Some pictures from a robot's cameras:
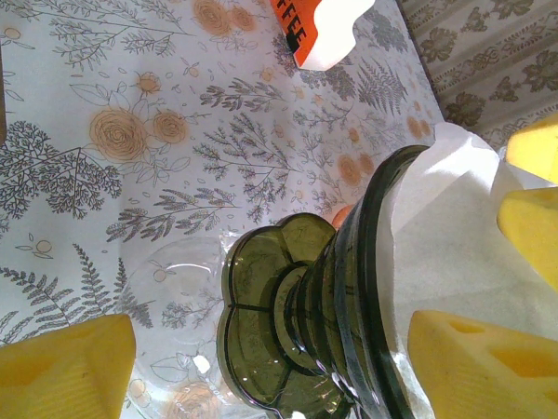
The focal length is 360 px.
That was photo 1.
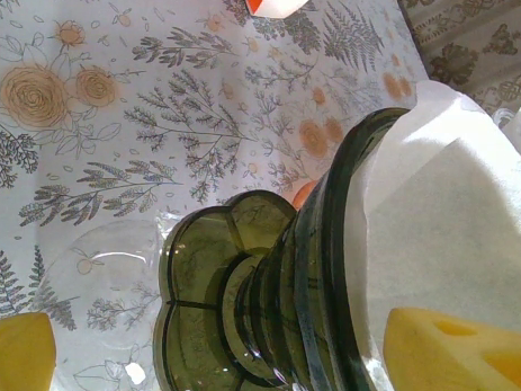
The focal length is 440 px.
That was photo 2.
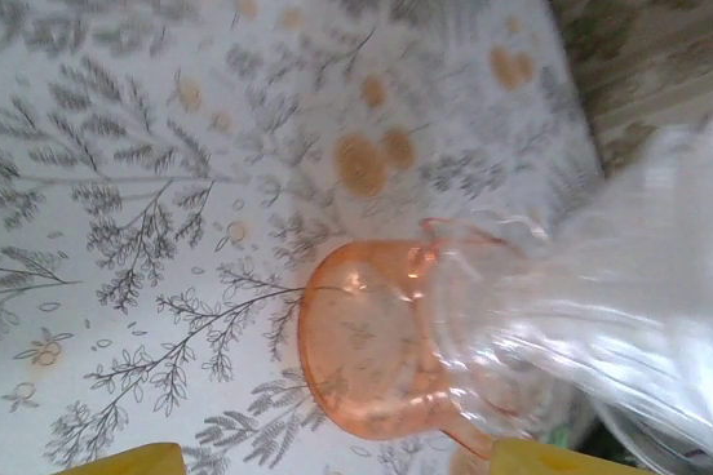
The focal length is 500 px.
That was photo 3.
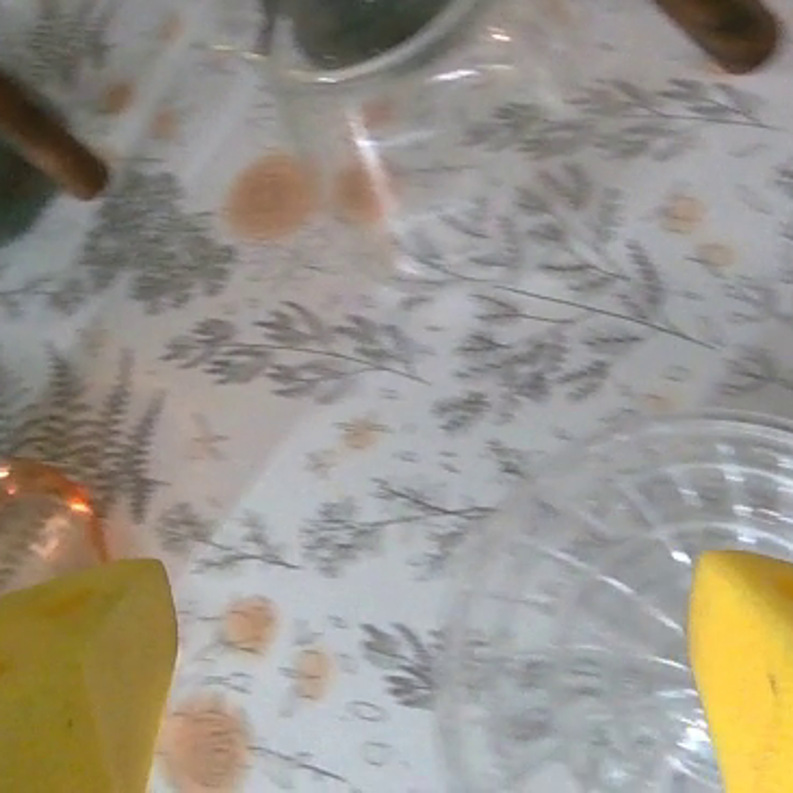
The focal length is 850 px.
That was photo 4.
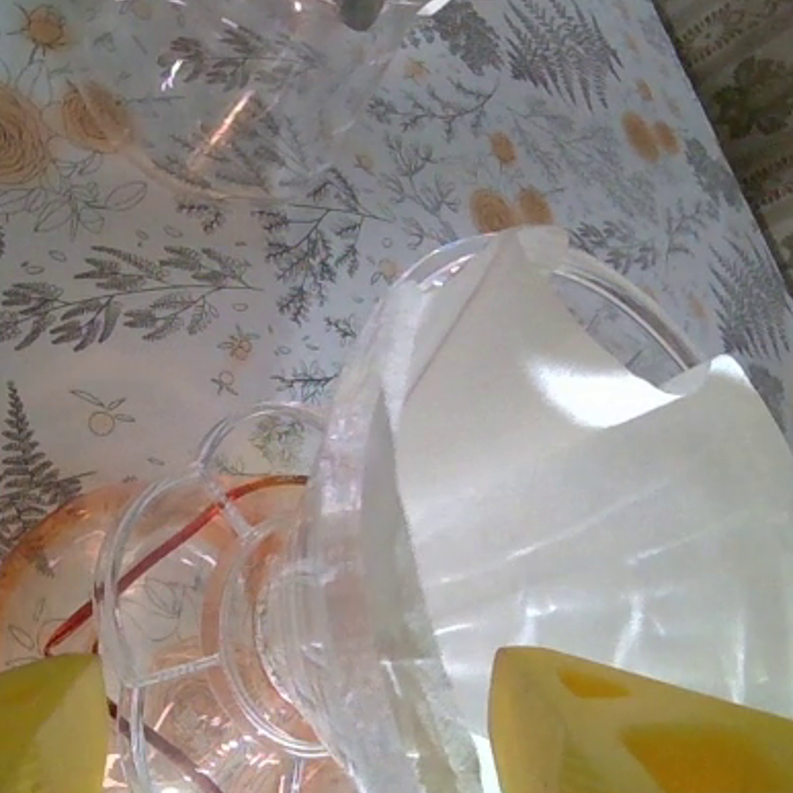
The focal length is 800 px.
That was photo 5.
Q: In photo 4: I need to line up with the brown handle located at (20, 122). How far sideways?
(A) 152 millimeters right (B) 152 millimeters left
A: (B) 152 millimeters left
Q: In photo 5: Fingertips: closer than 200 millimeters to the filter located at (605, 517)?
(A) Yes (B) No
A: (A) Yes
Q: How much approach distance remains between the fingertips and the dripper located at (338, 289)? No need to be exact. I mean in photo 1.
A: 9 millimeters.
